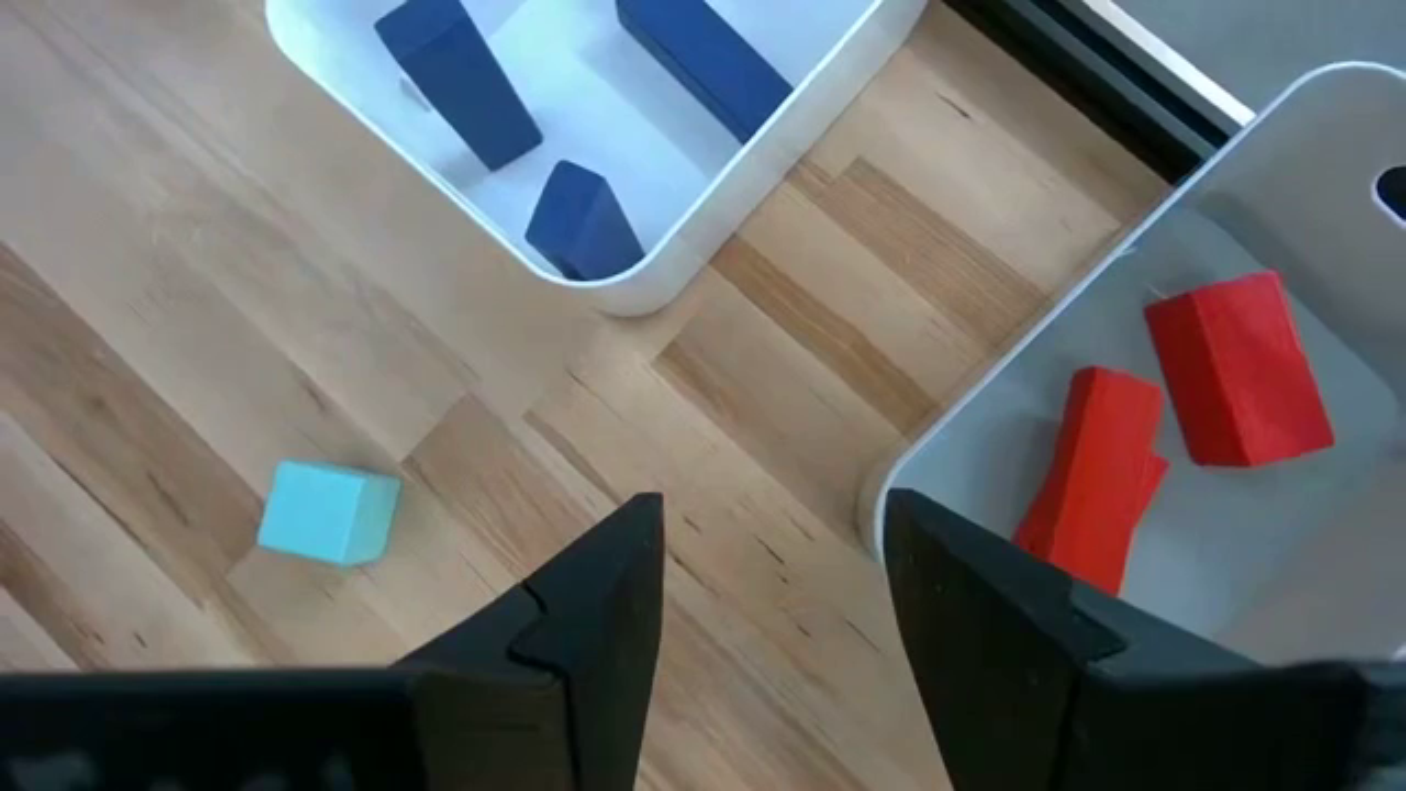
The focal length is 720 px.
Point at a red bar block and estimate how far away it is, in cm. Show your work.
Pixel: (1237, 372)
Endpoints: (1211, 287), (1267, 463)
Apparent size = sqrt((1267 - 1211)**2 + (463 - 287)**2) = 185 px
Real size ~ 6.0 cm
Distance from the camera = focal length * real size / apparent size = 720 * 6.0 / 185 = 23.4 cm
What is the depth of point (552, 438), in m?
0.264
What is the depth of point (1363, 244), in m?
0.228
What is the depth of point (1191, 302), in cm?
23.6
